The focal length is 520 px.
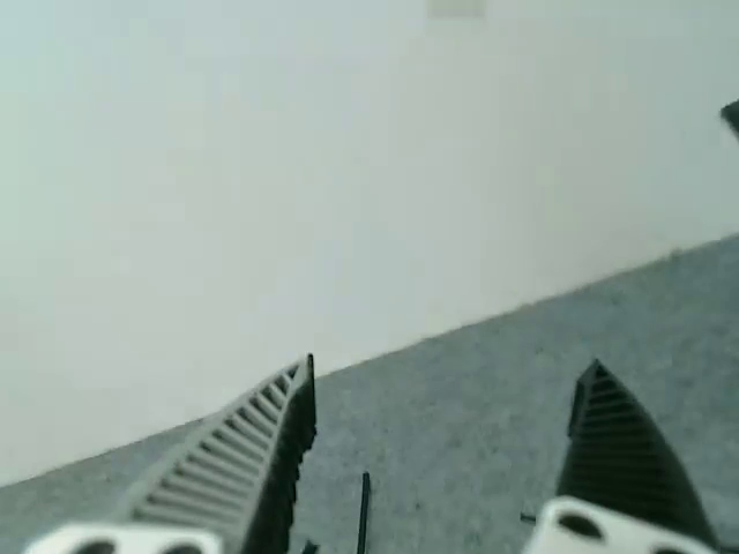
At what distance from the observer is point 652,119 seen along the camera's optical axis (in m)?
0.54

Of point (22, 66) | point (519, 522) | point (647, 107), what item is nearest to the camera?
point (519, 522)

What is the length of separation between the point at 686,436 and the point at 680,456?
22mm

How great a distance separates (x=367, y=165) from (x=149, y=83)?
8.20 inches

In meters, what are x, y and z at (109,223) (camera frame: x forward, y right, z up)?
(0.507, -0.251, 0.054)

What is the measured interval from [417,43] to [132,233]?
326 mm

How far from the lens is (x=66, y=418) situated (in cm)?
58.8

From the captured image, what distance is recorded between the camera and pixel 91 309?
0.54 meters

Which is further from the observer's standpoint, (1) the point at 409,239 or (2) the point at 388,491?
(1) the point at 409,239

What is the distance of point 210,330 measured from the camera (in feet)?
1.87

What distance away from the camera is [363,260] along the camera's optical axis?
558mm

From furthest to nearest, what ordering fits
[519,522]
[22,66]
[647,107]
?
[647,107], [22,66], [519,522]

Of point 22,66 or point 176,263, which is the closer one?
point 22,66

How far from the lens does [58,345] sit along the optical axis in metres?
0.55

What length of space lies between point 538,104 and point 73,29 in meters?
0.42

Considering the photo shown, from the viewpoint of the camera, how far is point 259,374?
1.965 feet

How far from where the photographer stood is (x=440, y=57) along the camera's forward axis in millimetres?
483

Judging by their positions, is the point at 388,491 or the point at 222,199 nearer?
the point at 388,491

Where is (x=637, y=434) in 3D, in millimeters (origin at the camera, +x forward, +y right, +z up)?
(93, 48, -28)

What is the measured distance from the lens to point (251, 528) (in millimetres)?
77

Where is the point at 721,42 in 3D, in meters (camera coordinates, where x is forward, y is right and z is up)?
(0.511, 0.346, 0.233)

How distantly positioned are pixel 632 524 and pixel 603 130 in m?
0.54

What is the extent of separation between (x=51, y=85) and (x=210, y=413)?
1.219 feet
